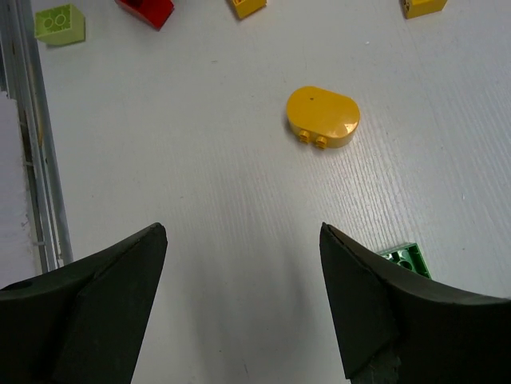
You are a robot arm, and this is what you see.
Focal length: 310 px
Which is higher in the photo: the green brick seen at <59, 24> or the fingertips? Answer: The green brick seen at <59, 24>.
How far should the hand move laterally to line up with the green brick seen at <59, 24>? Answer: Left by 21.7 cm.
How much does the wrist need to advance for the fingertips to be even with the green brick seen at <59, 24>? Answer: 28.7 cm.
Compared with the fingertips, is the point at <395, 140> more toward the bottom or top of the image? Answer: Top.
